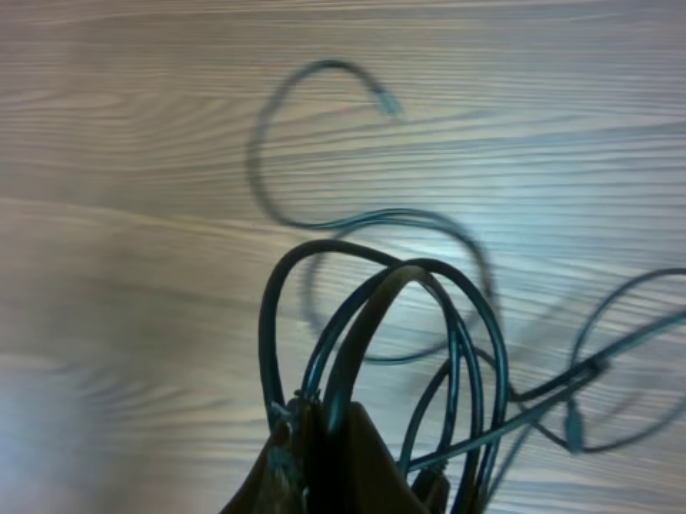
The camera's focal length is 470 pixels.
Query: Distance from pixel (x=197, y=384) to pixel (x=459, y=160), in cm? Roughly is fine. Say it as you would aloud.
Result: Thirty-one centimetres
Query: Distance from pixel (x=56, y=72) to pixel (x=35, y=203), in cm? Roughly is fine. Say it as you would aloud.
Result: Fifteen centimetres
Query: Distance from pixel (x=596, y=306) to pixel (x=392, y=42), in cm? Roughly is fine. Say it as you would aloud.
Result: Twenty-eight centimetres
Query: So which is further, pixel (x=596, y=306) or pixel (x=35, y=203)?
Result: Pixel (x=35, y=203)
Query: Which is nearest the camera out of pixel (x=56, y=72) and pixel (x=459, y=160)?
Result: Pixel (x=459, y=160)
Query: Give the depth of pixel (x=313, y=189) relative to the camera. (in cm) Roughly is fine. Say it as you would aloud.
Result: Forty-two centimetres
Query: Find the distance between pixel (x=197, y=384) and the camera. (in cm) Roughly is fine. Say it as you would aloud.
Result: Forty-three centimetres
